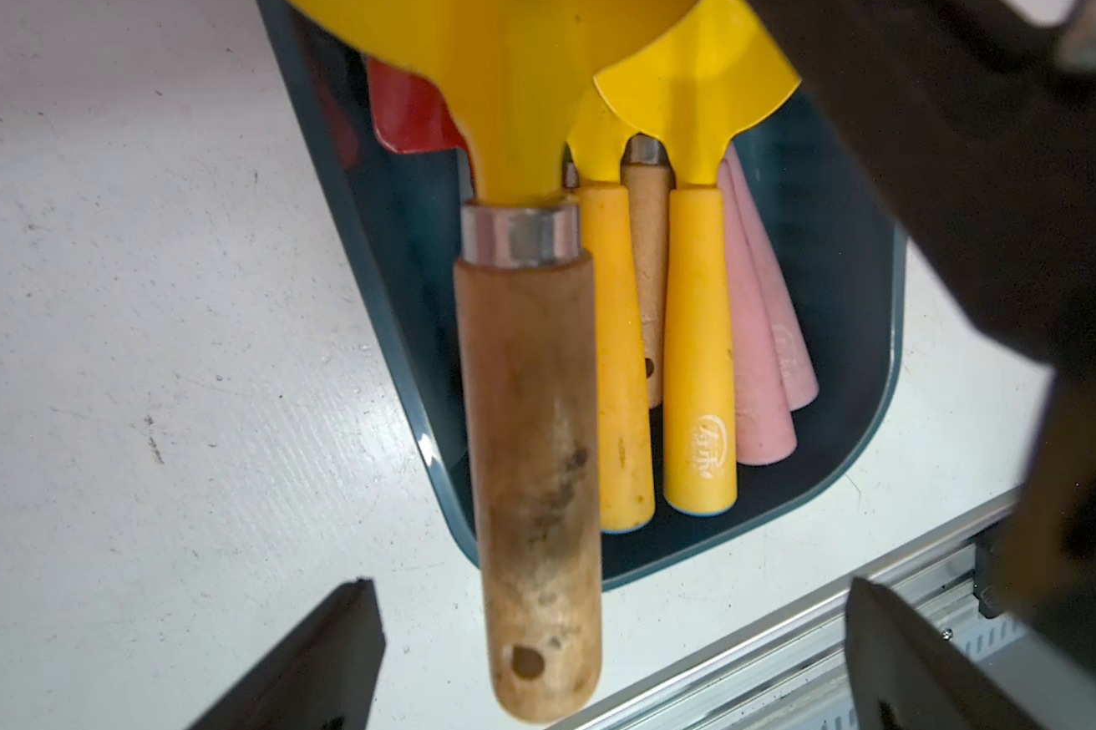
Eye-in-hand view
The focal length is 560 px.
Query: Quick question, how long is the handle located at (702, 469)? Use inches. Number only.
Result: 4
Query: Estimate how far from the lens the handle located at (702, 469) is. Use inches. Number only.
Result: 7
Query: The handle located at (702, 469) less wide than 2 inches? Answer yes or no.
Result: yes
